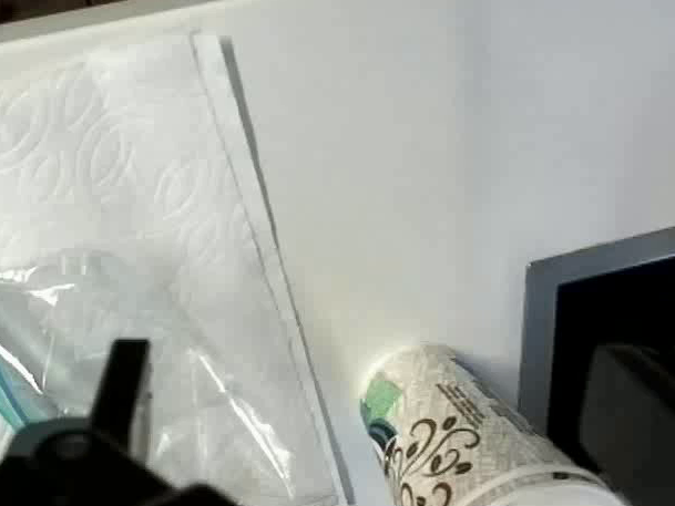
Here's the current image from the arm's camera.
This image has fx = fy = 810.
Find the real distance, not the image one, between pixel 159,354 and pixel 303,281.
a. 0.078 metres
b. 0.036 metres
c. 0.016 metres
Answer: a. 0.078 metres
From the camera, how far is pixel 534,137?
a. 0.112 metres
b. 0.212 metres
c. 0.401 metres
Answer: c. 0.401 metres
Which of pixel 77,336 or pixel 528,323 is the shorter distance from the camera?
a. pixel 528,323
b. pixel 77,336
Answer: b. pixel 77,336
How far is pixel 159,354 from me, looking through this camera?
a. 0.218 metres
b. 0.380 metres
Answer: b. 0.380 metres
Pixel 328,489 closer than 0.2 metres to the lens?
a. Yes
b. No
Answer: b. No
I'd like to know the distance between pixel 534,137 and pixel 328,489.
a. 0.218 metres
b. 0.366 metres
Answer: a. 0.218 metres
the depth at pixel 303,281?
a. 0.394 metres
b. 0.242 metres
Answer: a. 0.394 metres
